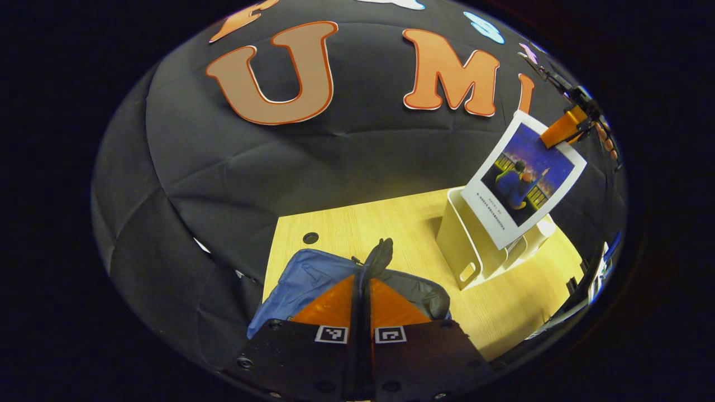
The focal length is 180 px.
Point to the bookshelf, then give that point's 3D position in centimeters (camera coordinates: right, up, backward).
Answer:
[462,244], at (25.1, -10.7, -36.2)

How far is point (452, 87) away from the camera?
1.080ft

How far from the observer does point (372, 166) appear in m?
0.55

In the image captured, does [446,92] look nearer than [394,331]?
No

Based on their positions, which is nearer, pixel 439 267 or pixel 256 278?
pixel 439 267

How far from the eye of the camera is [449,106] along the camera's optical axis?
0.39m

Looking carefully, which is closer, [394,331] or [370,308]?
[394,331]

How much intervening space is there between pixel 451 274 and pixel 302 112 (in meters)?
0.61

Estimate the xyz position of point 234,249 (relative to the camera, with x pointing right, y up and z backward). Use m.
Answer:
(-0.514, -0.216, -0.608)

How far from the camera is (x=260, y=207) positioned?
0.59m

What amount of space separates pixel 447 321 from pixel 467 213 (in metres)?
0.45

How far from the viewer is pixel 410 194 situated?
0.69 m

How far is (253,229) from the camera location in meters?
0.62

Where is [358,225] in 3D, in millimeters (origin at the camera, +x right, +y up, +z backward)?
(7, -81, -604)

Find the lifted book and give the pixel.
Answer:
[524,177]

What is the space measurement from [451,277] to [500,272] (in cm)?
16.8

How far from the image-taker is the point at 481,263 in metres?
0.29

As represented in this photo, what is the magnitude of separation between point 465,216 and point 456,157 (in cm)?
26.7

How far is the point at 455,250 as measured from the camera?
0.40 metres
